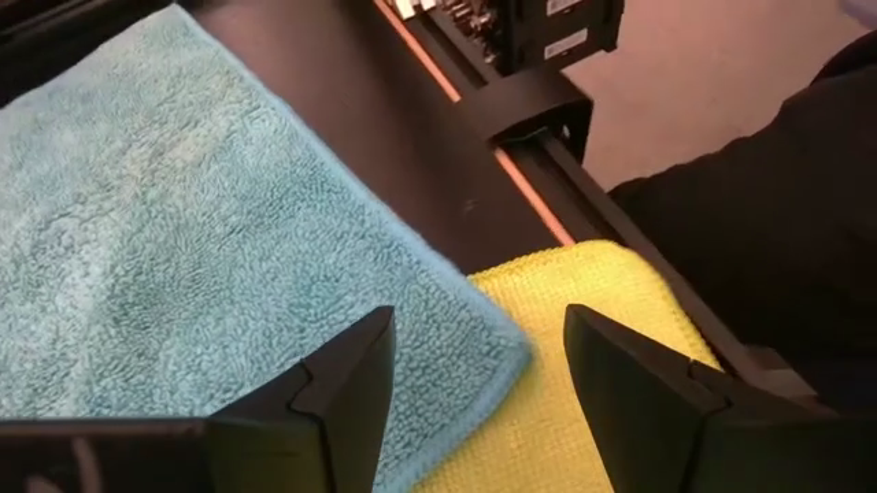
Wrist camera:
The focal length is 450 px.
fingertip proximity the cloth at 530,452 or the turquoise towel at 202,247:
the cloth
